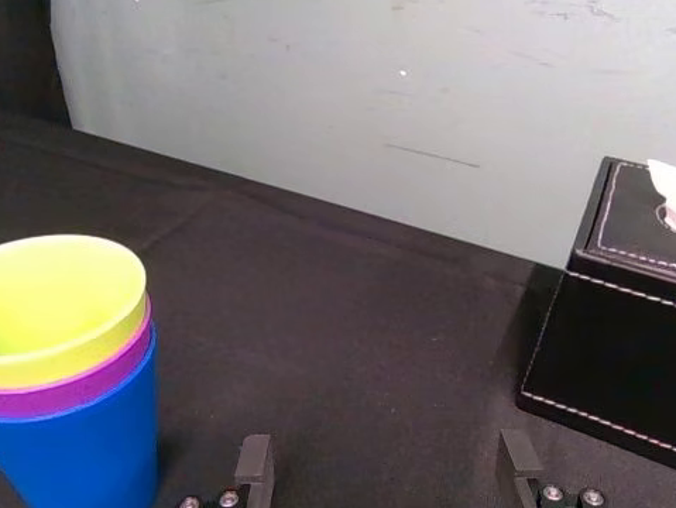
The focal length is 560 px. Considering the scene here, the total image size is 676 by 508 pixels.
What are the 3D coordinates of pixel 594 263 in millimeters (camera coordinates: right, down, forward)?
(106, 4, 226)

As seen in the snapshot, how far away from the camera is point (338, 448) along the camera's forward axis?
0.25m

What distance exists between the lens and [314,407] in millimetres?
273

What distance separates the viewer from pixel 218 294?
1.134 feet

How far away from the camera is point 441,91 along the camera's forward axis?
2.082 feet

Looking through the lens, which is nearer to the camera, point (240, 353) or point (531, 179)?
point (240, 353)

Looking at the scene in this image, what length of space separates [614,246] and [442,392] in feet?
0.37

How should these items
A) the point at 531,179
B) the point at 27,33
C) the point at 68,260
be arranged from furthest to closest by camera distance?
the point at 27,33
the point at 531,179
the point at 68,260

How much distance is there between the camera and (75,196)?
0.44 m

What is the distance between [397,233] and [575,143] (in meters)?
0.29

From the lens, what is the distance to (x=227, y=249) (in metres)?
0.39

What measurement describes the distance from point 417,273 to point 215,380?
15.9 centimetres

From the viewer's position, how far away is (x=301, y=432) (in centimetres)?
25.9

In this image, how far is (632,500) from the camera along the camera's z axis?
237mm

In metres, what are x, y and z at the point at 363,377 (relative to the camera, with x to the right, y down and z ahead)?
(0.014, 0.066, 0.292)

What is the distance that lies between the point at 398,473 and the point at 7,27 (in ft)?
2.55

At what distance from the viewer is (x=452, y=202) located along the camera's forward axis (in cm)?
69.1

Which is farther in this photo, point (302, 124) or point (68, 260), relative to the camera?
point (302, 124)

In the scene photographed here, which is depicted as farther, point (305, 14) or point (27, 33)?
point (27, 33)

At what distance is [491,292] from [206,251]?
7.66 inches

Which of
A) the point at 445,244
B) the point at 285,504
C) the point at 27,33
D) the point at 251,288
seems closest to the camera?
the point at 285,504

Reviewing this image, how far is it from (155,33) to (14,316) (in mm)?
693

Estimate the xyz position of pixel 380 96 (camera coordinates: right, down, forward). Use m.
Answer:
(0.051, -0.188, 0.673)
